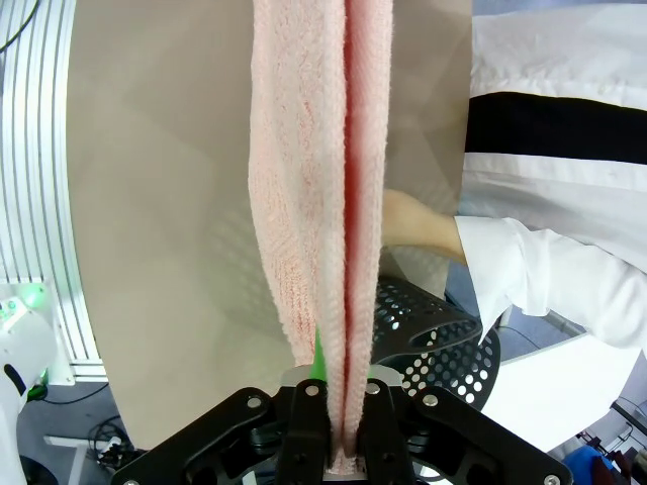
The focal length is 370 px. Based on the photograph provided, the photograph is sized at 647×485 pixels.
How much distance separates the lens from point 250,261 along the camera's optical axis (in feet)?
1.685

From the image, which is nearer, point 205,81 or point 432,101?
point 205,81

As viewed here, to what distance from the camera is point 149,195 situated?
17.57 inches

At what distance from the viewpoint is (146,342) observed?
1.663 ft

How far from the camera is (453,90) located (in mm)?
512

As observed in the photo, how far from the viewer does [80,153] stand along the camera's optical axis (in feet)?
1.311

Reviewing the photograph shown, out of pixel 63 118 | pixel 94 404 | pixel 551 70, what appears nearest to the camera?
pixel 551 70

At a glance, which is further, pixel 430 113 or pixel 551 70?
pixel 430 113

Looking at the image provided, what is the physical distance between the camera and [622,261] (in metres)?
0.340

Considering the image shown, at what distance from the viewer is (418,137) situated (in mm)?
523

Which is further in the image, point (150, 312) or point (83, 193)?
point (150, 312)

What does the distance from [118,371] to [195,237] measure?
268 millimetres

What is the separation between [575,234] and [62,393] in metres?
2.016

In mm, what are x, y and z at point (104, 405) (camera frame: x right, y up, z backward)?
(-1070, -765, -1440)

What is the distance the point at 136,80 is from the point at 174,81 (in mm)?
51

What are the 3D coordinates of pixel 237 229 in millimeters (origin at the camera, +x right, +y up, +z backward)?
(-121, 25, -494)

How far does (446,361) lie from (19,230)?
78.9 cm

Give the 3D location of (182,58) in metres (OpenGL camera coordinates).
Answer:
(-0.182, 0.243, -0.401)

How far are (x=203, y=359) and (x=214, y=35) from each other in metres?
0.473

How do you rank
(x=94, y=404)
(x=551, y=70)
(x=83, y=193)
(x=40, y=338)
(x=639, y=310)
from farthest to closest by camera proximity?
(x=94, y=404), (x=40, y=338), (x=83, y=193), (x=551, y=70), (x=639, y=310)

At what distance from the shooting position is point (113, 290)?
0.469 meters

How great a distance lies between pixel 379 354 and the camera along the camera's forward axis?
383 mm

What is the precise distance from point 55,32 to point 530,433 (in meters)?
1.589
